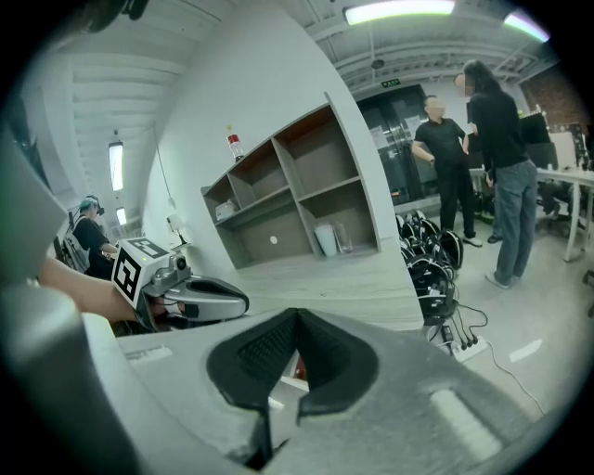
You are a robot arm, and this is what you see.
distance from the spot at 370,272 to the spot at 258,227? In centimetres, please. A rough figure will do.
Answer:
Approximately 69 centimetres.
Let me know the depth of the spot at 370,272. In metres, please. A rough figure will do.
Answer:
Approximately 0.39 metres.
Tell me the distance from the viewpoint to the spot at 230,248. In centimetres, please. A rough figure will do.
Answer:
Approximately 91 centimetres.
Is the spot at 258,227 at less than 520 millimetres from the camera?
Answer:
No.
